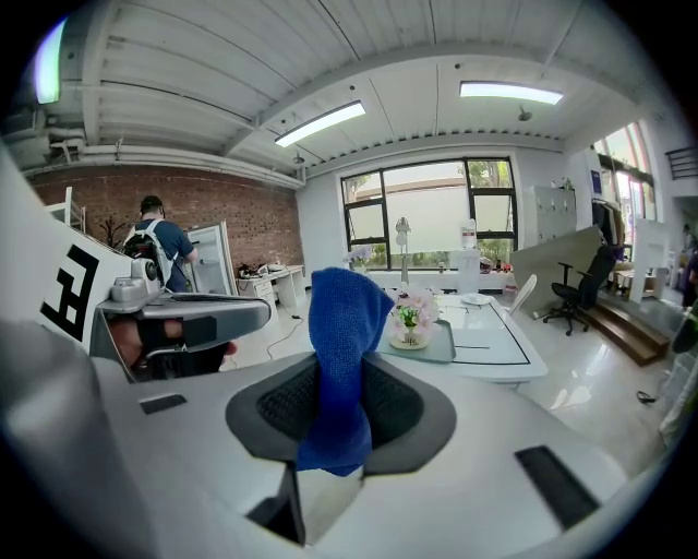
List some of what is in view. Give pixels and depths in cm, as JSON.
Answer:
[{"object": "flower pot", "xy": [409, 341], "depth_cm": 45.6}]

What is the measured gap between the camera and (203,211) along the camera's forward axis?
1.973m

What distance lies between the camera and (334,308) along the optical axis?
0.092m

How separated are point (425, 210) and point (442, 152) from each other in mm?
1161

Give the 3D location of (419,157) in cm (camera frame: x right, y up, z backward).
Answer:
(140.5, 230.3, -260.6)

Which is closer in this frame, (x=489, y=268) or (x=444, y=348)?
(x=444, y=348)

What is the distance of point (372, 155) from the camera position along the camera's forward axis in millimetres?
2784

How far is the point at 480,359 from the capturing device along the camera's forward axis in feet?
1.166

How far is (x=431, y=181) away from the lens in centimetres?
283.3

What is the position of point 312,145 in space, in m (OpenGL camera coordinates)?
(-0.619, 2.422, -2.525)

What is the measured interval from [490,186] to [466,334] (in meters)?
3.580

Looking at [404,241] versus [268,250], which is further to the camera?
[268,250]

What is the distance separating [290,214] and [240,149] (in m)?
1.815

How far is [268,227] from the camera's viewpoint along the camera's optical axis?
3165 mm

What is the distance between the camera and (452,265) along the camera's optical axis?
3063mm

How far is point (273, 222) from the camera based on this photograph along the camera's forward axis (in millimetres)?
3261

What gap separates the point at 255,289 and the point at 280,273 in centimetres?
56.1
